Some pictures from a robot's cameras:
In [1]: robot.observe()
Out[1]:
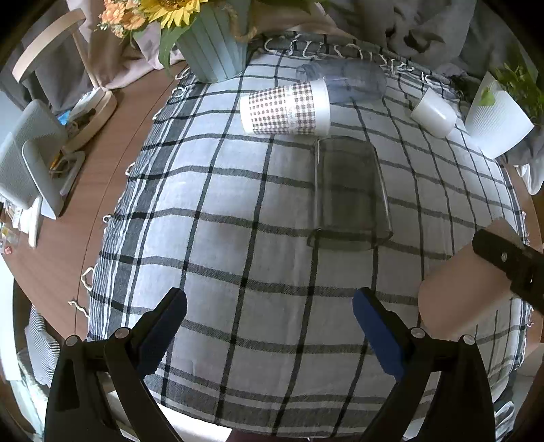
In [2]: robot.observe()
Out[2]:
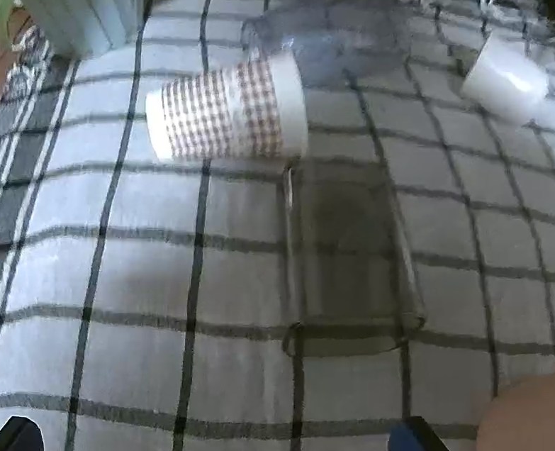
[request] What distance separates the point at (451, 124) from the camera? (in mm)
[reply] 339
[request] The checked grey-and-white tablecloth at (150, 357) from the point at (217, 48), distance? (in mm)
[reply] 276
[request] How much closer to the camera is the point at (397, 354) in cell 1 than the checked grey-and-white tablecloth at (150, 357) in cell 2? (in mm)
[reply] 161
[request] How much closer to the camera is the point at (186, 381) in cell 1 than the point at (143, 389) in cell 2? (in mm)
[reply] 57
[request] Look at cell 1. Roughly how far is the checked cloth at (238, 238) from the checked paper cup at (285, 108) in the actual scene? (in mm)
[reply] 139
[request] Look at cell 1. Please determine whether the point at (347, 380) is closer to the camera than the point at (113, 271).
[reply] yes
